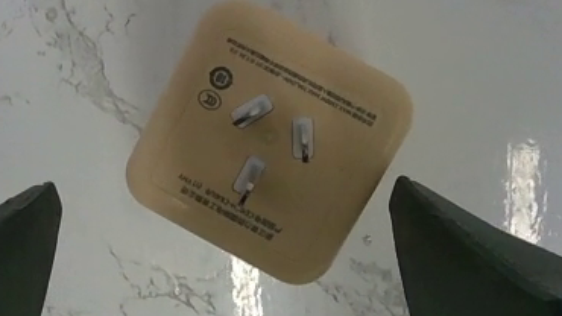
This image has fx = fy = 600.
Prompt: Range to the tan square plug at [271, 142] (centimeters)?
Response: 14.2 cm

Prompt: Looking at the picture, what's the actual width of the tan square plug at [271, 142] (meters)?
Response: 0.056 m

